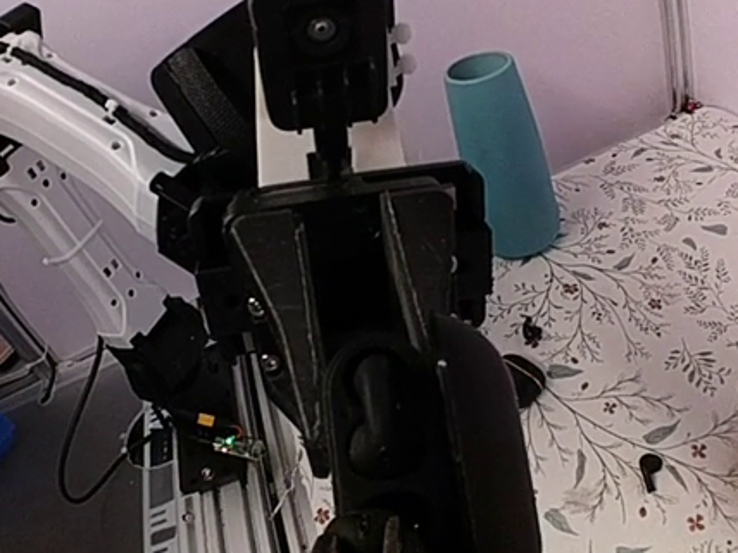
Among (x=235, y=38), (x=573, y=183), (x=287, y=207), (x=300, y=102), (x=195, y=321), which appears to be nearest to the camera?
(x=300, y=102)

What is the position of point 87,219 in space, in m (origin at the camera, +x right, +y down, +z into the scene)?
(-0.230, -0.045, 0.441)

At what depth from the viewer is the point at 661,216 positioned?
611 mm

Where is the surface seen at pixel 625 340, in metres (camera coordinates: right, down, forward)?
(0.236, 0.060, 0.506)

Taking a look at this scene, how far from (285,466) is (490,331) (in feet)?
0.774

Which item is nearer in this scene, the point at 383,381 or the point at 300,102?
the point at 383,381

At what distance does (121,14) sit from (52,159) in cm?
31.4

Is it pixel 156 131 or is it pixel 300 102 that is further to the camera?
pixel 156 131

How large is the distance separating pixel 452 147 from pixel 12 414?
0.712m

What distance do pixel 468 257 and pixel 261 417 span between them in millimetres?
430

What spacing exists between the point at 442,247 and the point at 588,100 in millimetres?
712

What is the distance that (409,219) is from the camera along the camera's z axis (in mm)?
168

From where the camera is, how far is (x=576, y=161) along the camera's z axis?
2.662ft

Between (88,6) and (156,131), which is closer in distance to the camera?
(156,131)

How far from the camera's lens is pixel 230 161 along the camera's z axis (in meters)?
0.260

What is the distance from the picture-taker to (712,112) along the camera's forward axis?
2.387ft

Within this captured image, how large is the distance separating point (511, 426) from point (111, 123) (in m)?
0.304

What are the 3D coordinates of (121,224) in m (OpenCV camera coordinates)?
(-0.222, -0.045, 0.495)

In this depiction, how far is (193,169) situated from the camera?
0.949 ft

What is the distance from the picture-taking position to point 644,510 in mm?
381

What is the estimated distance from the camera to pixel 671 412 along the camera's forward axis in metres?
0.433

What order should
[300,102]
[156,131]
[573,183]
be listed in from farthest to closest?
[573,183]
[156,131]
[300,102]

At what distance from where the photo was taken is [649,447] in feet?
1.374
